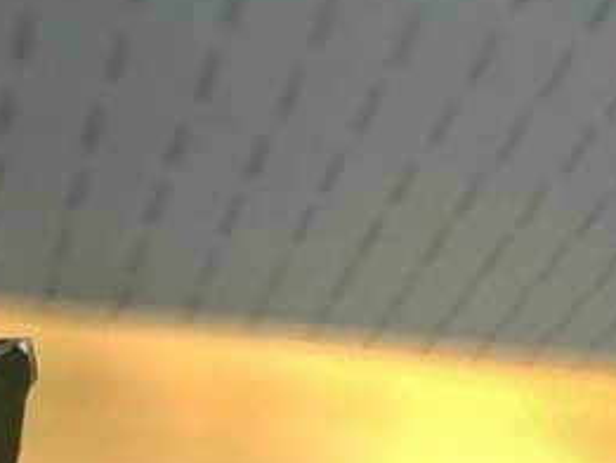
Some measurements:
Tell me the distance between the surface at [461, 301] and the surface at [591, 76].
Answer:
10.4 centimeters
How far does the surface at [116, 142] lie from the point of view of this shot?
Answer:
26.5 centimeters
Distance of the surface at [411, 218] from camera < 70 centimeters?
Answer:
yep
